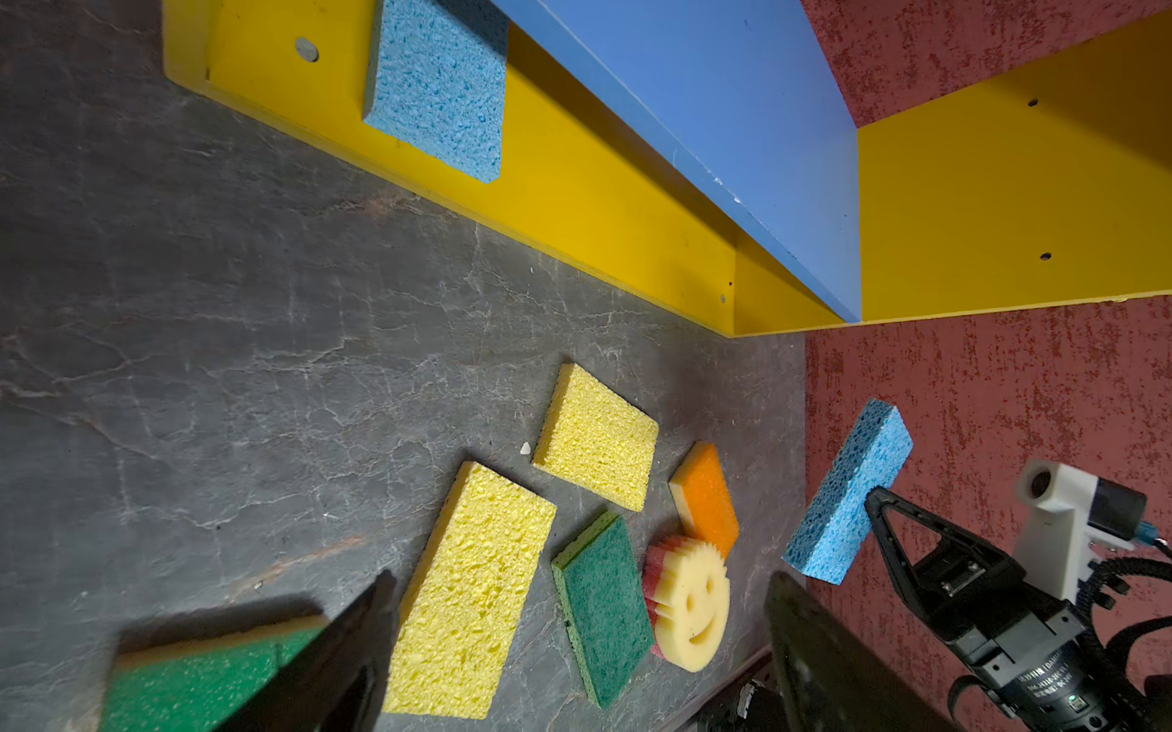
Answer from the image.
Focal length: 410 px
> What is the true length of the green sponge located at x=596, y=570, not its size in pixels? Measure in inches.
Approximately 4.7 inches
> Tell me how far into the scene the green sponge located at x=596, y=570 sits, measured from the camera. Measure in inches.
Approximately 12.2 inches
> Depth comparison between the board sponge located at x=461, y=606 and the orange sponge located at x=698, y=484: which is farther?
The orange sponge
